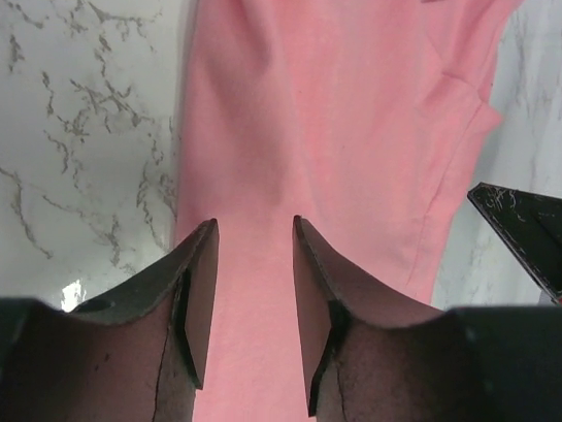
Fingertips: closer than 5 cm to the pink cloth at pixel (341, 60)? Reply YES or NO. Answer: NO
